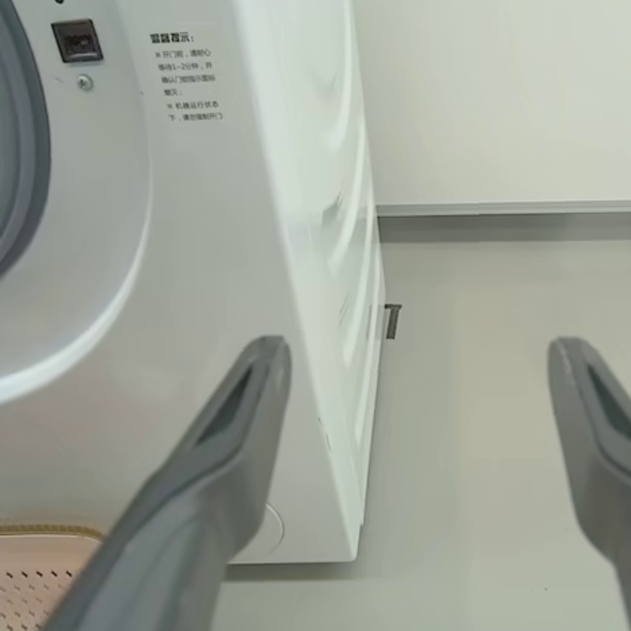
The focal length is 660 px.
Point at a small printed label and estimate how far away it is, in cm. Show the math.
Pixel: (180, 53)
Edge pixels: (180, 33), (193, 122)
Apparent span = √((193 − 180)² + (122 − 33)²) = 90 px
Physical span ≈ 4.3 cm
Distance = focal length × physical span ÷ apparent span = 660 × 4.3 ÷ 90 = 31.5 cm
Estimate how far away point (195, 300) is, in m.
0.402
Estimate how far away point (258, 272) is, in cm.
39.0
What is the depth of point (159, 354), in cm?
42.7
